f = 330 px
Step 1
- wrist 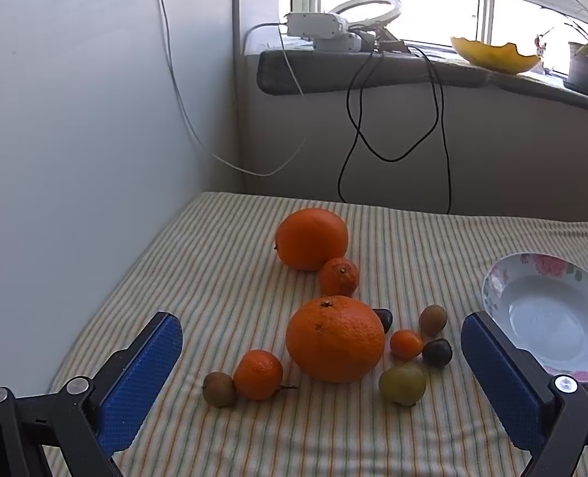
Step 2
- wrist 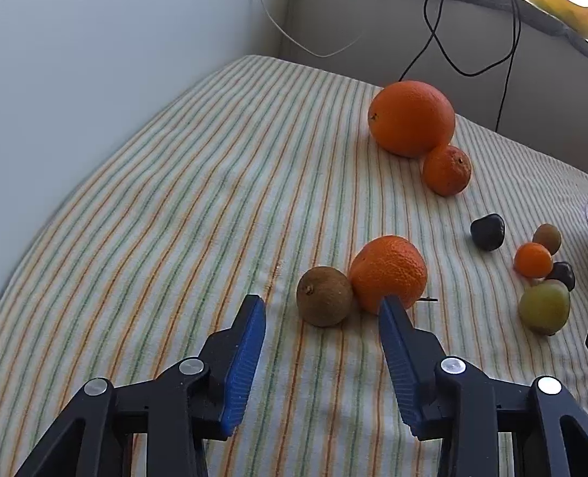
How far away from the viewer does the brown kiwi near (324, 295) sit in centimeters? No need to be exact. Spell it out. fourteen centimetres
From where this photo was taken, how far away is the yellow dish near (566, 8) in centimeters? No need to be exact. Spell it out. thirty-two centimetres
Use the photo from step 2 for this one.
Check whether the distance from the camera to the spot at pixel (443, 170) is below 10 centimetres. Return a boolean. false
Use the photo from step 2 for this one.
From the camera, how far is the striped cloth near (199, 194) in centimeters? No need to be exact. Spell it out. twenty-one centimetres
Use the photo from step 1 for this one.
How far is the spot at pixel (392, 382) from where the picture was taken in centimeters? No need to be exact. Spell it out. twenty-two centimetres
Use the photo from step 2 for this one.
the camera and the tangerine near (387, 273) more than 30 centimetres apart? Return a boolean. false
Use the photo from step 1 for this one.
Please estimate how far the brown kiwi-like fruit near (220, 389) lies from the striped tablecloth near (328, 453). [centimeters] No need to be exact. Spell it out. nine centimetres
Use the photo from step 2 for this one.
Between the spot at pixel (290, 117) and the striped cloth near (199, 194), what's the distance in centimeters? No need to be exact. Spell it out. thirteen centimetres
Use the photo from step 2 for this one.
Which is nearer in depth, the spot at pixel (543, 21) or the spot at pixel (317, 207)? the spot at pixel (317, 207)
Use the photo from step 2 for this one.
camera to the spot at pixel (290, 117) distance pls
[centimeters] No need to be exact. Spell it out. twenty-nine centimetres
